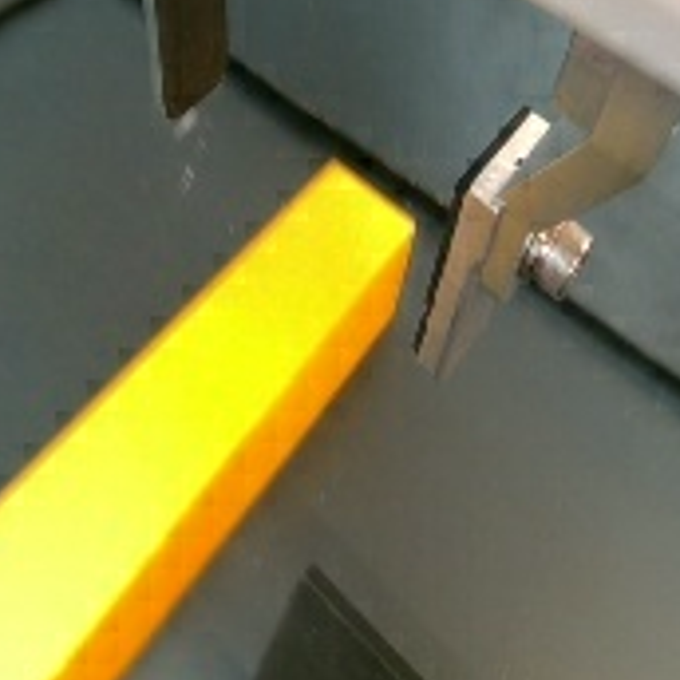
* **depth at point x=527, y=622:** 197 mm
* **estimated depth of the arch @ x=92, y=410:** not in this picture
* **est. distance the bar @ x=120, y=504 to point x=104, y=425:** 19 mm
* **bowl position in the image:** no bowl in this image
